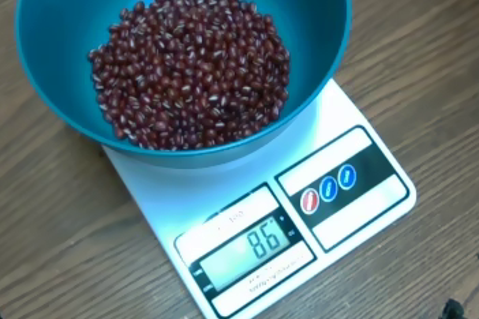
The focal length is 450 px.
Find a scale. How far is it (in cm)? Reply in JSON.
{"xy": [258, 218], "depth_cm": 26.7}
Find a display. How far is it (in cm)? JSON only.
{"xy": [255, 246], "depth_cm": 26.3}
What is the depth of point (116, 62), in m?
0.27
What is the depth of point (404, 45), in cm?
32.8
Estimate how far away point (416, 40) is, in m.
0.33
